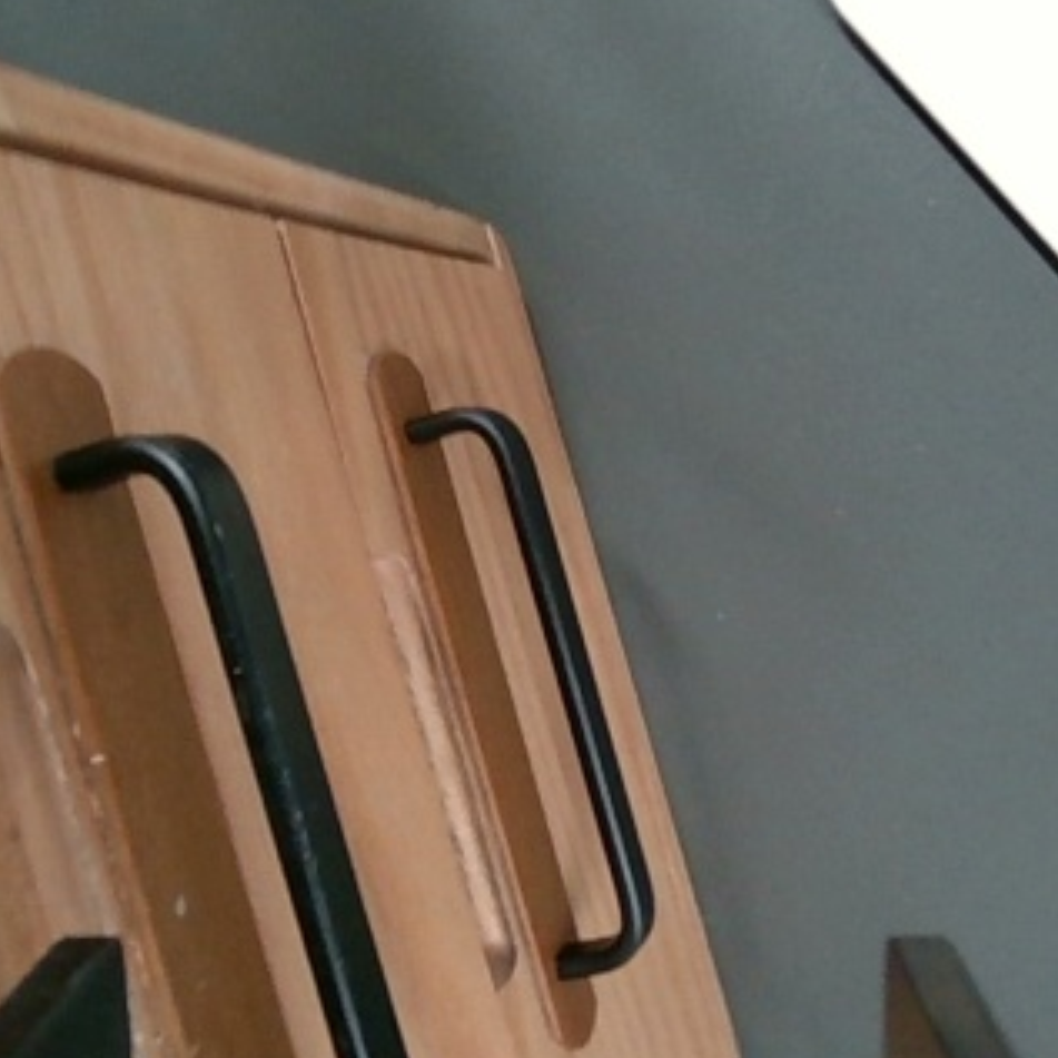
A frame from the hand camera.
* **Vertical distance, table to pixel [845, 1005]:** 0.0 cm
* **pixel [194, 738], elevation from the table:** 26.6 cm
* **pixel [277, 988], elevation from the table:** 26.5 cm
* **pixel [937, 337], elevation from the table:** 0.0 cm
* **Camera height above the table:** 45.9 cm
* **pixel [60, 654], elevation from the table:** 28.9 cm
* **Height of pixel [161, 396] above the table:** 23.9 cm
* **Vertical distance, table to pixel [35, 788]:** 30.2 cm
